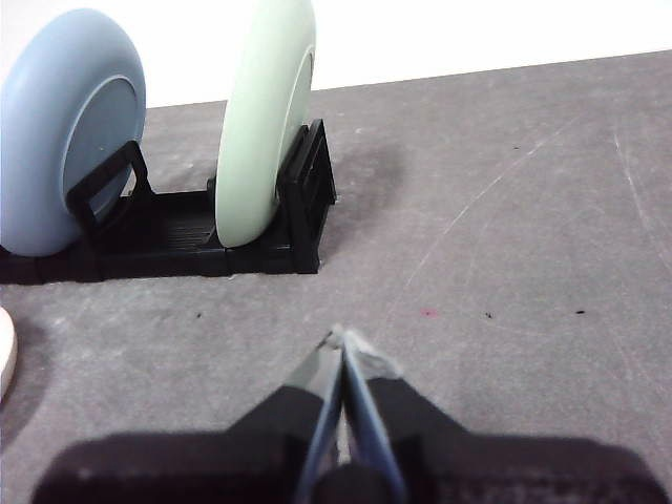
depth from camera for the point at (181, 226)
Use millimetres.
440 mm

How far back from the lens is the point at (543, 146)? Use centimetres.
47.6 cm

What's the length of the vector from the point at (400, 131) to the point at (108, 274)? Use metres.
0.354 m

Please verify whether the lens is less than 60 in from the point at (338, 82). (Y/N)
Y

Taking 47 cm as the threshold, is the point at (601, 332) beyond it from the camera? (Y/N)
N

